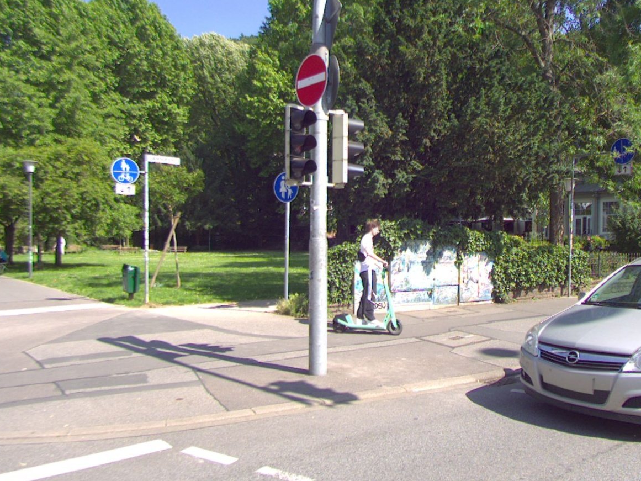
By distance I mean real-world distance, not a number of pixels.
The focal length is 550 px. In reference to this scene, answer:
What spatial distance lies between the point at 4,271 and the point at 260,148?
37958 mm

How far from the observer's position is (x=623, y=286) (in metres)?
5.58

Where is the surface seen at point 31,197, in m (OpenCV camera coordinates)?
(-12.23, -1.75, 24.48)

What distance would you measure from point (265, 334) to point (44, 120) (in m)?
22.1

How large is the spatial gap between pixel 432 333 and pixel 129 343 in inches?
186

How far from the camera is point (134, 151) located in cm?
6776

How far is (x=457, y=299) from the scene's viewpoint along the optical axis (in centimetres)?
1219

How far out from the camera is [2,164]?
82.8 feet

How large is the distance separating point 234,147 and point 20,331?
6991 centimetres

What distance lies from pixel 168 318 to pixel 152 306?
207cm

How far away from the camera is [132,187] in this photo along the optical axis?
13.3 metres

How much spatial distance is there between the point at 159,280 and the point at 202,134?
2307 inches

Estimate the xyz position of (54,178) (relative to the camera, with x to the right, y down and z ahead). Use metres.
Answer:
(-11.12, -2.50, 24.14)

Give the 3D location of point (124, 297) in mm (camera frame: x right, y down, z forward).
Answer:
(-4895, 1379, 14216)

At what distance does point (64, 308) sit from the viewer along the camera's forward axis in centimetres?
1307

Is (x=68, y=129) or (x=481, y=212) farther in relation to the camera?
(x=68, y=129)

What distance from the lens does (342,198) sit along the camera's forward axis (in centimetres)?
1280

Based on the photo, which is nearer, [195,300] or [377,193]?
[377,193]

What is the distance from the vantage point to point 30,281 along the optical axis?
20.9 m

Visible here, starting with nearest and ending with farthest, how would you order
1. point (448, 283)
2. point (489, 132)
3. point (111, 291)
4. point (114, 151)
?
point (489, 132), point (448, 283), point (111, 291), point (114, 151)

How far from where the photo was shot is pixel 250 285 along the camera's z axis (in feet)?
57.0

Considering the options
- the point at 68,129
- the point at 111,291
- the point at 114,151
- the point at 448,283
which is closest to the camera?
the point at 448,283

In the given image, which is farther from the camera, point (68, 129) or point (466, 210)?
point (68, 129)
